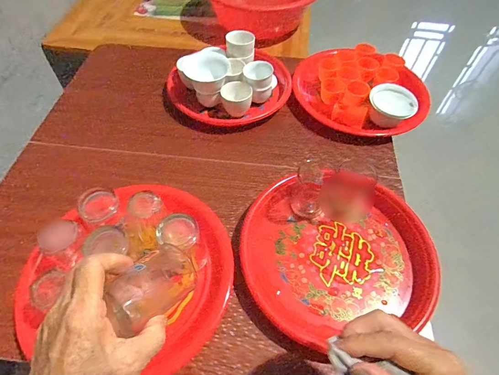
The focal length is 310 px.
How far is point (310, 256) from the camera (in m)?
0.409
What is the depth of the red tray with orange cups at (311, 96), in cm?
59.8
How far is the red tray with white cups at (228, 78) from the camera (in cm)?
60.9
